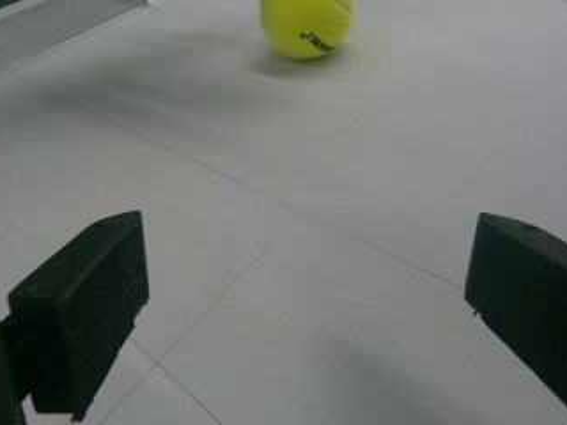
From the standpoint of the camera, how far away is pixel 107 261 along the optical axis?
7.5cm

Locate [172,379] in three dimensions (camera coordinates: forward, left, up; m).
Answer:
(0.141, 0.041, -0.062)

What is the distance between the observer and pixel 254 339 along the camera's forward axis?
15.0cm

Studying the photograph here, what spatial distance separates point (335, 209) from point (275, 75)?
14.4 cm

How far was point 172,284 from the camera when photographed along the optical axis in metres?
0.171

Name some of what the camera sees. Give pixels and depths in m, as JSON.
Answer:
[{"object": "ball", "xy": [307, 27], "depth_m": 0.260}]

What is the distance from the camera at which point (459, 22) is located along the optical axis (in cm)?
31.7

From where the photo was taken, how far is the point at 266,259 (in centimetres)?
17.5

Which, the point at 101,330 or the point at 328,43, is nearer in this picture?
the point at 101,330

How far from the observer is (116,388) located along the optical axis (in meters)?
0.141

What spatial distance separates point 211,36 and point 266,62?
0.084m

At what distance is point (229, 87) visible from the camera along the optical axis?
0.283m

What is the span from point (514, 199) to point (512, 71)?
122 millimetres

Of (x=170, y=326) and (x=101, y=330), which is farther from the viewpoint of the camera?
(x=170, y=326)

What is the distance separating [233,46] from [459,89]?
0.187 metres

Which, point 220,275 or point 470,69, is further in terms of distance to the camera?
point 470,69

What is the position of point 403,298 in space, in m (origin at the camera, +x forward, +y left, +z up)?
(0.155, -0.047, -0.034)

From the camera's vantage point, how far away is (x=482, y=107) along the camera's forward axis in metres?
0.235
